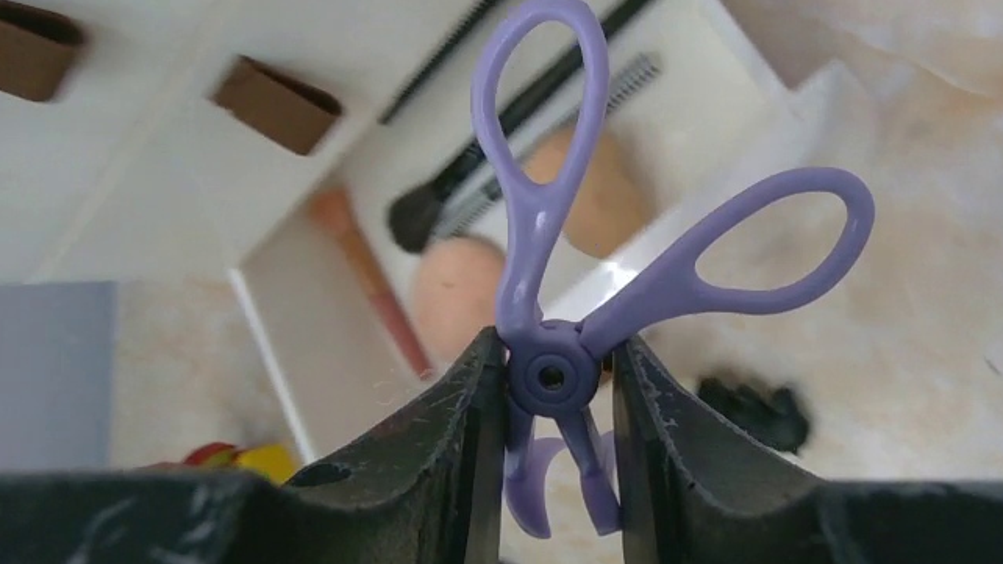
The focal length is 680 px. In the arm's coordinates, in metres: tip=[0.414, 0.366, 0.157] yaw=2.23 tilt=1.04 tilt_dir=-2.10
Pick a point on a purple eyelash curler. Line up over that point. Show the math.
Purple eyelash curler: pixel (556, 349)
Going straight down, the gripper lands at: (756, 319)
Gap right in the picture ≈ 0.007 m, ignoring height (the point only appears left of the landing spot because of the viewpoint)
Gap up in the picture ≈ -0.001 m
Picture right, in the arm's axes = (cos(yaw), sin(yaw)) = (cos(2.23), sin(2.23)) = (-0.612, 0.790)
Picture up, in the arm's axes = (-sin(yaw), cos(yaw)) = (-0.790, -0.612)
Move = gap right × picture right + gap up × picture up = 0.007 × (-0.612, 0.790) + (-0.001) × (-0.790, -0.612) = (-0.003, 0.006) m
Goal = tip + move = (0.414, 0.366) + (-0.003, 0.006) = (0.411, 0.372) m
Length of the move = √((-0.003)² + 0.006²) = 0.007 m
Lined up already (within 0.02 m)? 0.007 < 0.02, so yes
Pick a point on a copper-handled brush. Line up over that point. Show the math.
Copper-handled brush: pixel (331, 208)
Going straight down, the gripper lands at: (756, 319)
Gap right in the picture ≈ -0.221 m
Gap up in the picture ≈ 0.054 m
Picture right, in the arm's axes = (cos(yaw), sin(yaw)) = (cos(2.23), sin(2.23)) = (-0.612, 0.790)
Picture up, in the arm's axes = (-sin(yaw), cos(yaw)) = (-0.790, -0.612)
Move = gap right × picture right + gap up × picture up = -0.221 × (-0.612, 0.790) + 0.054 × (-0.790, -0.612) = (0.093, -0.208) m
Goal = tip + move = (0.414, 0.366) + (0.093, -0.208) = (0.507, 0.158) m
Length of the move = √(0.093² + (-0.208)²) = 0.228 m
Lined up already (within 0.02 m)? 0.228 ≥ 0.02, so no
